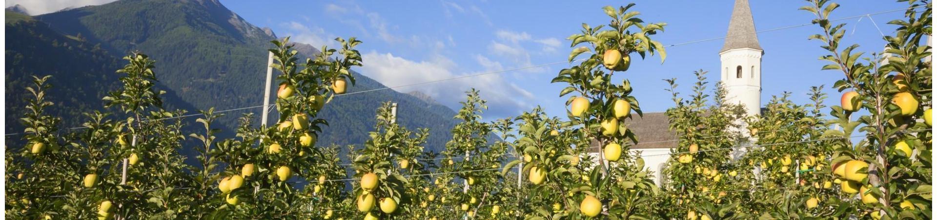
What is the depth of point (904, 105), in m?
3.25
